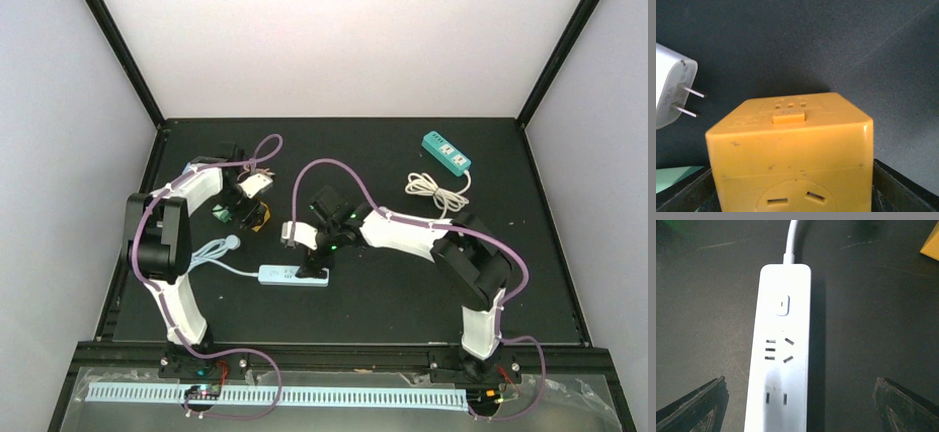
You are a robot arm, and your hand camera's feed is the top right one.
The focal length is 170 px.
[request] please estimate depth for the white plug located at (x=671, y=95)
[reply] about 9.2 centimetres
[request] Would point (x=660, y=46) be farther from the viewpoint than the yellow cube socket located at (x=788, y=146)? Yes or no?
[reply] yes
[request] Report the point-to-point distance between point (x=705, y=52) and the white plug located at (x=671, y=95).
[reply] about 3.2 centimetres
[request] So how far away from us is point (x=874, y=137) in this picture?
[reply] about 12.3 centimetres
[request] Give the depth of point (x=897, y=70) relative to the camera.
[reply] about 11.2 centimetres
[request] how far away is point (x=874, y=137) from the yellow cube socket located at (x=788, y=146)
[reply] about 8.6 centimetres
[request] Estimate depth: point (x=736, y=62).
[reply] about 10.8 centimetres
[request] Let me know the depth of point (x=760, y=54).
[reply] about 10.7 centimetres
